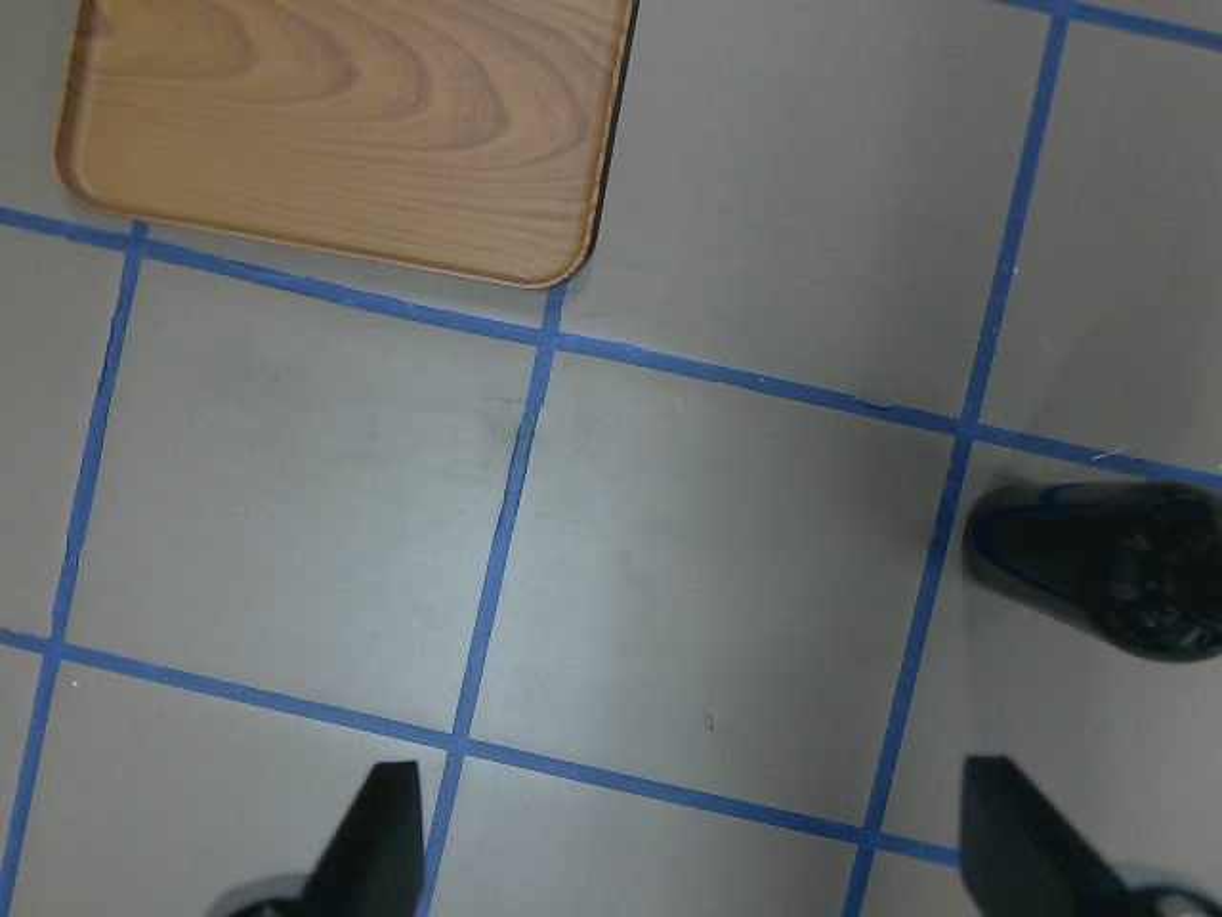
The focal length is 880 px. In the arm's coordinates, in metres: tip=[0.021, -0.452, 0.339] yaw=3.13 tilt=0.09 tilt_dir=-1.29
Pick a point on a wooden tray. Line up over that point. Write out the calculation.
Wooden tray: pixel (413, 132)
Where the gripper would land: (655, 552)
Offset right in the picture ≈ -0.136 m
Offset up in the picture ≈ 0.238 m
Picture right, in the arm's axes = (cos(yaw), sin(yaw)) = (cos(3.13), sin(3.13)) = (-1.000, 0.012)
Picture up, in the arm's axes = (-sin(yaw), cos(yaw)) = (-0.012, -1.000)
Move = offset right · picture right + offset up · picture up = -0.136 · (-1.000, 0.012) + 0.238 · (-0.012, -1.000) = (0.133, -0.240) m
Target = tip + move = (0.021, -0.452) + (0.133, -0.240) = (0.154, -0.692) m
Length of the move = √(0.133² + (-0.240)²) = 0.274 m
Lined up before moving (within 0.02 m)? 0.274 ≥ 0.02, so no
